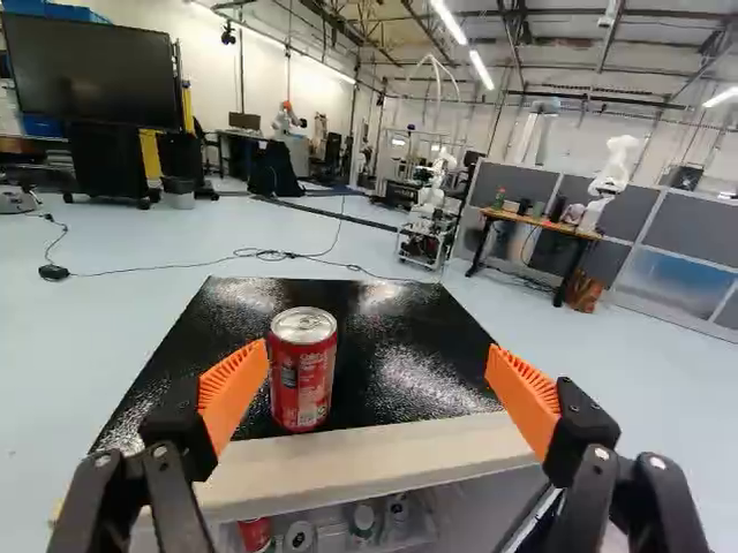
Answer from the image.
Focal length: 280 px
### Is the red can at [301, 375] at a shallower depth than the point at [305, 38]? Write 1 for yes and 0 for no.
1

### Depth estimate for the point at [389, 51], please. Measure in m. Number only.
7.302

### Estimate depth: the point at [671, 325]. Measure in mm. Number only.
2727

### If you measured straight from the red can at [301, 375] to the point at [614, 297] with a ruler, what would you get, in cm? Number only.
371.0

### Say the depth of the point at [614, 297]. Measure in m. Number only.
2.937

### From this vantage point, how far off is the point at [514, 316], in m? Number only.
2.374

